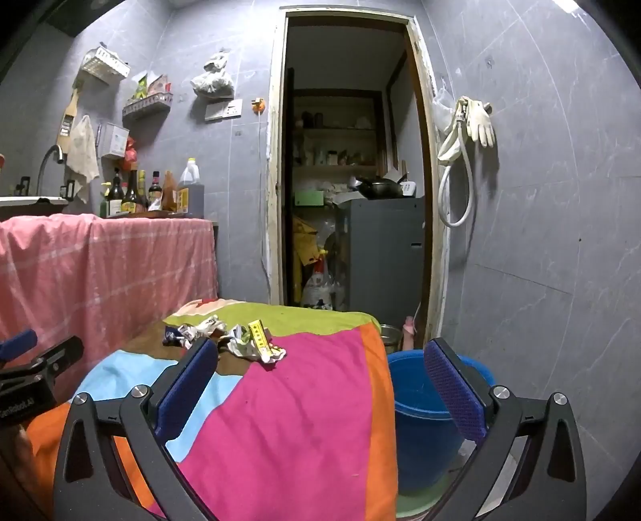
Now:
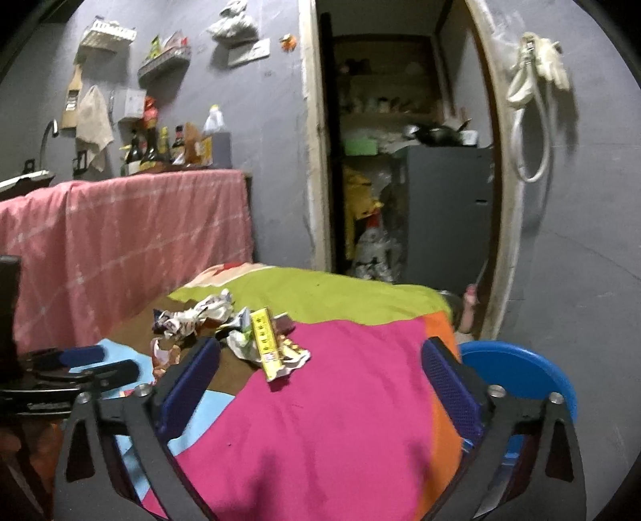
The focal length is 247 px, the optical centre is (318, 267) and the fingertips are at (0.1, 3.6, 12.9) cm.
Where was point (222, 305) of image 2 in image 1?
[220, 323]
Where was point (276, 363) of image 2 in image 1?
[268, 352]
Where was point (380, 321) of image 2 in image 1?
[330, 332]
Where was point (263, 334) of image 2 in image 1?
[259, 335]
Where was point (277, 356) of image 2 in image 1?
[268, 349]
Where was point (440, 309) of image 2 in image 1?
[370, 321]
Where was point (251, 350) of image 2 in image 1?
[248, 348]
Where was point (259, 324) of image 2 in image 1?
[255, 329]
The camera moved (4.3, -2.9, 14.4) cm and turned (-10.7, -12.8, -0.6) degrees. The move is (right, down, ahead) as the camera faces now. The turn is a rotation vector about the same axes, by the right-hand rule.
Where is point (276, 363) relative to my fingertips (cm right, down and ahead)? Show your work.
Same point in image 1: (268, 352)
Lens distortion: small
With the camera's turn undone = (268, 352) rotated by (10.7, 12.8, 0.6) degrees = (324, 302)
Disparity in y = 302 - 363 = -61 px
Pixels from centre = 302 - 267 = 35 px
Depth = (focal length * move down - pixels from centre * move ahead) / disparity = (247 * (-2.9) - 35 * 14.4) / (-61) = (-716.3 - 504) / (-61) = -1220.3 / (-61) = 20.0 cm
Right of the camera ≈ -3.6 cm
Down from the camera ≈ 8.3 cm
From the fingertips = (right, down, depth) - fingertips = (-3.6, 8.3, 20.0) - (0.1, 3.6, 12.9) = (-3.7, 4.7, 7.1) cm
Is that point where the fingertips would close? no
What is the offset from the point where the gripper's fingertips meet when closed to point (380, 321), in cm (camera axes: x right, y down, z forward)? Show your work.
Same point in image 1: (330, 332)
Lens distortion: small
With the camera's turn undone = (330, 332) rotated by (10.7, 12.8, 0.6) degrees = (385, 286)
Disparity in y = 286 - 321 = -35 px
Pixels from centre = 286 - 267 = 19 px
Depth = (focal length * move down - pixels from centre * move ahead) / disparity = (247 * (-2.9) - 19 * 14.4) / (-35) = (-716.3 - 273.6) / (-35) = -989.9 / (-35) = 28.3 cm
Right of the camera ≈ 7.5 cm
Down from the camera ≈ 6.5 cm
From the fingertips = (right, down, depth) - fingertips = (7.5, 6.5, 28.3) - (0.1, 3.6, 12.9) = (7.4, 2.9, 15.4) cm
Is that point where the fingertips would close? no
